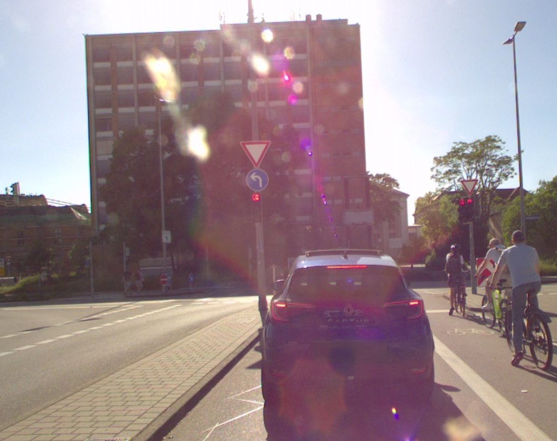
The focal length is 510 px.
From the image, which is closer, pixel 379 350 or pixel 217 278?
pixel 379 350

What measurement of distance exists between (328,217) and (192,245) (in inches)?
1251

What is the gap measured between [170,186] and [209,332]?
1767 inches

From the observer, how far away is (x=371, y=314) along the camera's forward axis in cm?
487

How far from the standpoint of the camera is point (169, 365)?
22.7ft

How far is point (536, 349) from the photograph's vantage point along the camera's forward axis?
7.08 meters

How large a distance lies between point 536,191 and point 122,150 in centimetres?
3987

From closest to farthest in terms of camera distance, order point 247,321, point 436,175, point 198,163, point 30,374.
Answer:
point 30,374
point 247,321
point 198,163
point 436,175

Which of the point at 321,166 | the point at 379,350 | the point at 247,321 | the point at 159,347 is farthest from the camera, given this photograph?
the point at 321,166

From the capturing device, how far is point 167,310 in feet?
57.0

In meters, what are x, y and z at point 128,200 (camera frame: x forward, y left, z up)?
(52.96, 14.51, 1.87)

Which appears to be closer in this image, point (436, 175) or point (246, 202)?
point (246, 202)

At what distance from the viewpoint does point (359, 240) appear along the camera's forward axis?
66.8 m

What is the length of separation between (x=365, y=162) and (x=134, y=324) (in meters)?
69.3

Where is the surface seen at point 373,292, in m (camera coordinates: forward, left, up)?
(4.97, -0.96, -0.71)

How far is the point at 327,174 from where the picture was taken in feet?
263

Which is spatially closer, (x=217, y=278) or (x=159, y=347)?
(x=159, y=347)

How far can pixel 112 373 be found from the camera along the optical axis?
21.6 ft

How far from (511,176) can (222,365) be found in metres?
67.3

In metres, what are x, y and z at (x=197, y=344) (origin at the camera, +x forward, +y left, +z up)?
(8.53, 1.29, -2.02)

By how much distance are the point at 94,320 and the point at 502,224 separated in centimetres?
4191

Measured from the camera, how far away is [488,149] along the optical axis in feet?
218

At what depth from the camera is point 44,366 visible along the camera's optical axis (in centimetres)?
823
